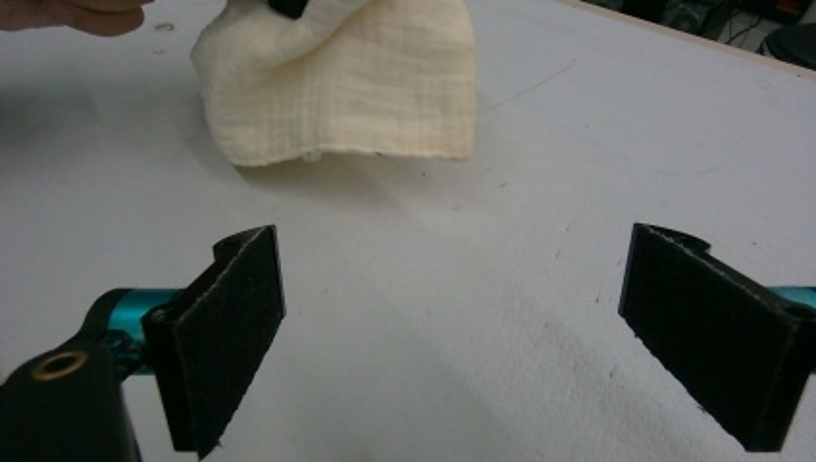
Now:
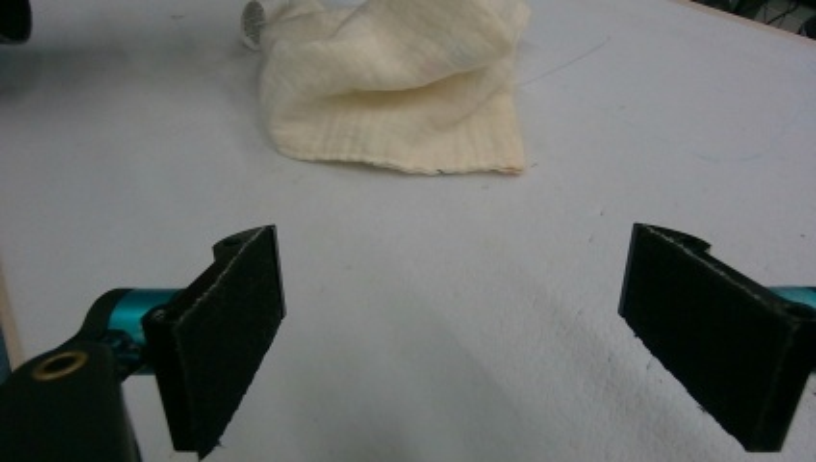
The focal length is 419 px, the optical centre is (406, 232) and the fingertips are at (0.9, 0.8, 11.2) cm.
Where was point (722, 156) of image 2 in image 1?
[680, 171]
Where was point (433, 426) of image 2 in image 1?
[413, 437]
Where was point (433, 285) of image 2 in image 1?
[406, 304]
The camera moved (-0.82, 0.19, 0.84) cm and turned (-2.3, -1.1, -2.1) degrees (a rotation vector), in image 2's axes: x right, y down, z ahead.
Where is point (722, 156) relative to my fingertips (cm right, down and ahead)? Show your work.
Match in image 1: (680, 171)
Lens distortion: small
With the camera's turn undone = (680, 171) rotated by (2.3, 1.1, 2.1) degrees = (696, 163)
Parallax in x = 696 - 722 = -26 px
Pixels from centre = 696 - 406 = 290 px
Depth = (focal length · move right - pixels from centre · move ahead) / parallax = (419 · (-0.82) - 290 · 0.84) / (-26) = (-343.58 - 243.6) / (-26) = -587.18 / (-26) = 22.6 cm
Right of the camera ≈ 17.3 cm
Down from the camera ≈ -4.1 cm
Offset = (right, down, depth) - fingertips = (17.3, -4.1, 22.6) - (0.9, 0.8, 11.2) = (16.4, -4.9, 11.4) cm
Between the fingers? no
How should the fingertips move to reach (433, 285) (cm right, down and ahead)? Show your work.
Match in image 1: (406, 304)
Lens distortion: small
With the camera's turn undone = (406, 304) rotated by (2.3, 1.1, 2.1) degrees = (412, 287)
Parallax in x = 412 - 433 = -21 px
Pixels from centre = 412 - 406 = 6 px
Depth = (focal length · move right - pixels from centre · move ahead) / parallax = (419 · (-0.82) - 6 · 0.84) / (-21) = (-343.58 - 5.04) / (-21) = -348.62 / (-21) = 16.6 cm
Right of the camera = (x - centre x) · depth / focal length = (433 - 406) · 16.6 / 419 = 1.1 cm
Down from the camera = (y - centre y) · depth / focal length = (285 - 232) · 16.6 / 419 = 2.1 cm
Offset = (right, down, depth) - fingertips = (1.1, 2.1, 16.6) - (0.9, 0.8, 11.2) = (0.2, 1.3, 5.4) cm
Between the fingers? no
